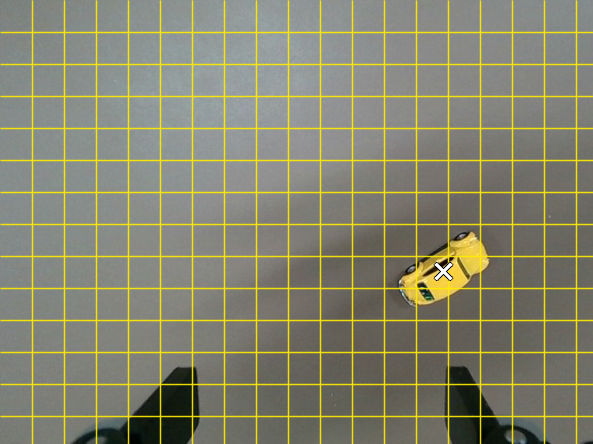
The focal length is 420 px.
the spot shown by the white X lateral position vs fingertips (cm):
right by 11.4
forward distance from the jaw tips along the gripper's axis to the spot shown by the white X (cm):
29.9
